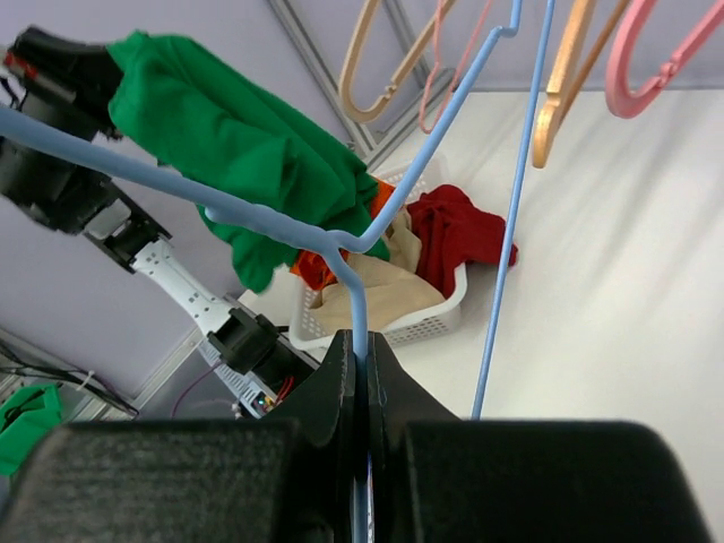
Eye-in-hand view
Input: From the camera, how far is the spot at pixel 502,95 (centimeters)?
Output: The camera is 96.2 centimeters from the spot at pixel 502,95.
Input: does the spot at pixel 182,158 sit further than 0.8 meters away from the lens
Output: No.
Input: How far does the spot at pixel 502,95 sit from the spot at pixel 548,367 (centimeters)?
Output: About 66.0 centimeters apart.
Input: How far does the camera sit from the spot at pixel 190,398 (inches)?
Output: 32.4 inches.
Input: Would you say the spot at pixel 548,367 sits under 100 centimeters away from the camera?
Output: Yes.
